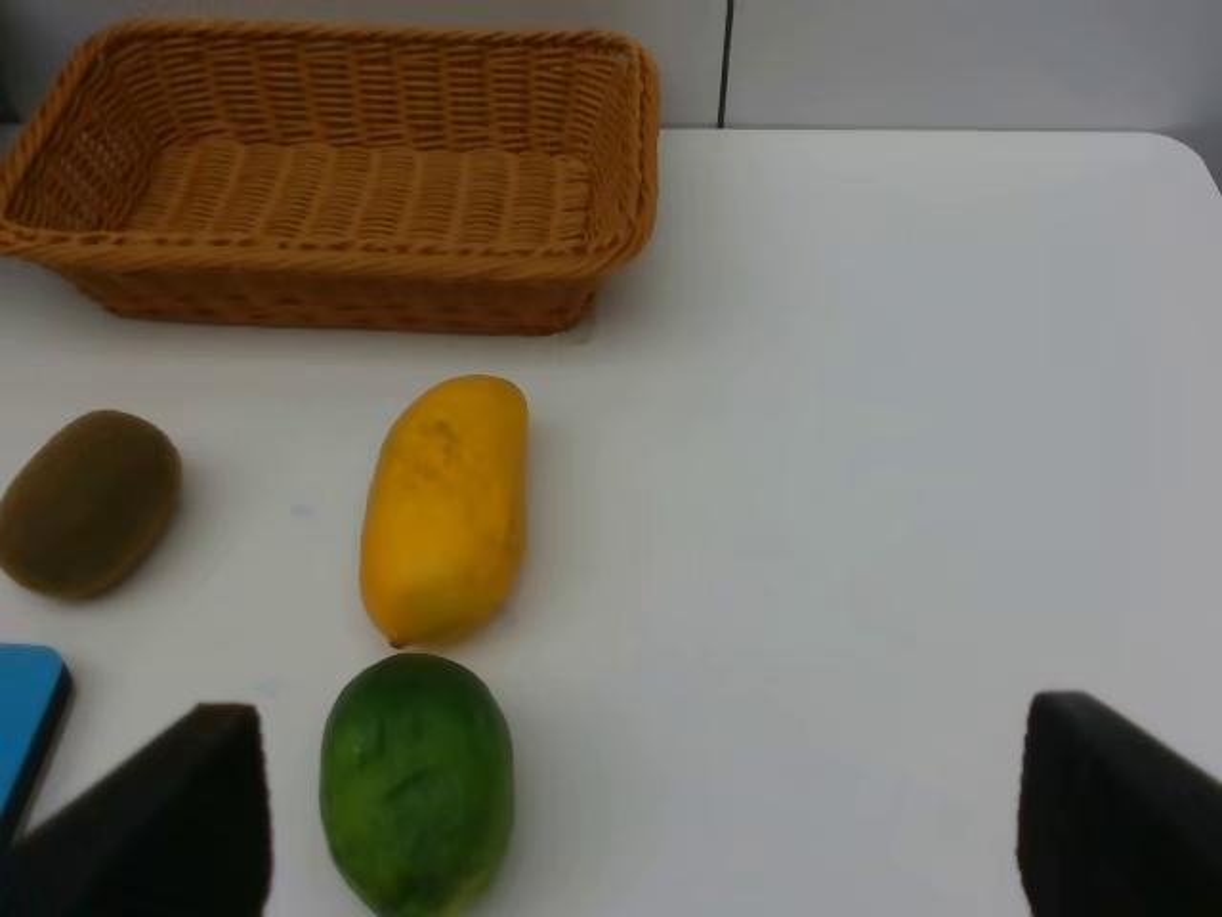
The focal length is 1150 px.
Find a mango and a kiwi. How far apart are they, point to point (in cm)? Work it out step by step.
Mango: at (445, 507), depth ~ 40.5 cm
Kiwi: at (90, 503), depth ~ 42.8 cm
Gap in the image plane ~ 13.3 cm
Depth gap = 42.8 - 40.5 = 2.3 cm
Straight-line distance = sqrt(gap in the image plane**2 + depth gap**2) = sqrt(13.3**2 + 2.3**2) = 13.5 cm
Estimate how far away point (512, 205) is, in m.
0.587
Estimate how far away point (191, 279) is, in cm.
48.7
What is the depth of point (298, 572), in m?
0.447
